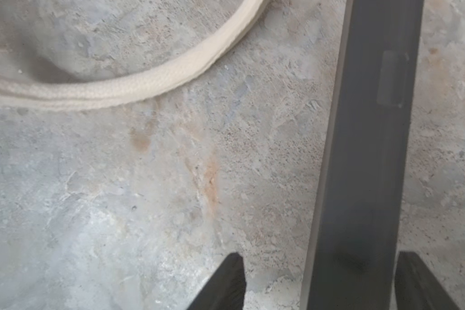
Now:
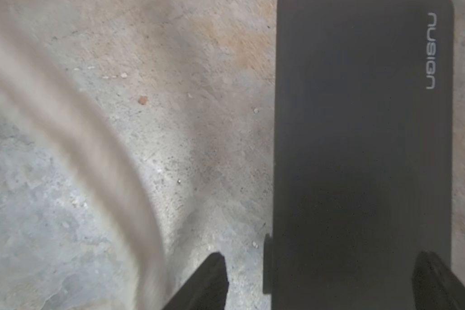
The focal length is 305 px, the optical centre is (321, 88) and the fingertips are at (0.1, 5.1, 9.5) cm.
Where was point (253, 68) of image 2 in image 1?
out of view
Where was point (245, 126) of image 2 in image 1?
out of view
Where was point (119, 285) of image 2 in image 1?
[118, 88]
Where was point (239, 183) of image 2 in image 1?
[215, 21]
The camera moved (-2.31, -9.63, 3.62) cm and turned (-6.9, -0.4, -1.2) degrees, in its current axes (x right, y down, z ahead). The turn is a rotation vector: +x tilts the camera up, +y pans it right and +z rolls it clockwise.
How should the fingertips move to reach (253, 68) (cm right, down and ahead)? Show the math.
In image 1: out of view, so can't triangulate
Depth ≈ 13.5 cm
Right of the camera = (x - centre x) * depth / focal length = (253 - 321) * 13.5 / 305 = -3.0 cm
Down from the camera = (y - centre y) * depth / focal length = (68 - 88) * 13.5 / 305 = -0.9 cm
From the fingertips = (right, down, depth) - fingertips = (-3.0, -0.9, 13.5) - (0.1, 5.1, 9.5) = (-3.1, -6.0, 4.0) cm
Between the fingers? no
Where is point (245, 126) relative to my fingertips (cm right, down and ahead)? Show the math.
In image 1: out of view, so can't triangulate
Depth ≈ 13.3 cm
Right of the camera = (x - centre x) * depth / focal length = (245 - 321) * 13.3 / 305 = -3.3 cm
Down from the camera = (y - centre y) * depth / focal length = (126 - 88) * 13.3 / 305 = 1.7 cm
From the fingertips = (right, down, depth) - fingertips = (-3.3, 1.7, 13.3) - (0.1, 5.1, 9.5) = (-3.4, -3.4, 3.8) cm
Between the fingers? no
